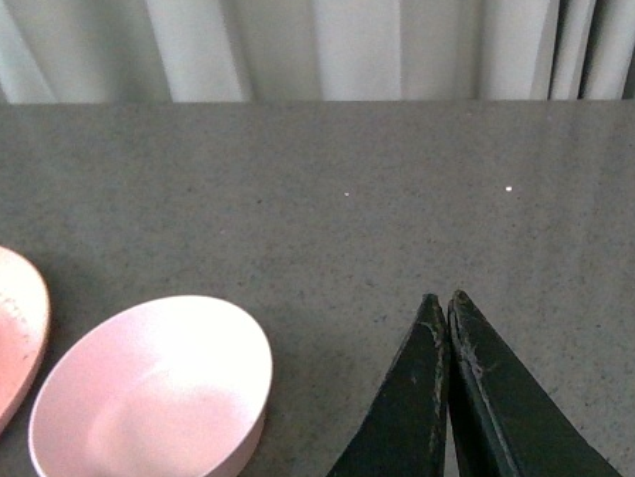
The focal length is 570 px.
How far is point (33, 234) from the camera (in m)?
0.45
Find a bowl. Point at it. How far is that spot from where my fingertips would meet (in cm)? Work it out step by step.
Where the fingertips would meet: pixel (444, 308), depth ≈ 10.0 cm
Bowl: pixel (149, 412), depth ≈ 31.9 cm
Forward = object depth − fingertip depth = 31.9 − 10.0 = 21.9 cm
Right of the fingertips ≈ -15.1 cm
Down from the fingertips ≈ 10.9 cm
Distance = √(forward² + right² + down²) = √(21.9² + (-15.1)² + 10.9²) = 28.7 cm
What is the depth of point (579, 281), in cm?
40.8
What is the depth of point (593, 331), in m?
0.37
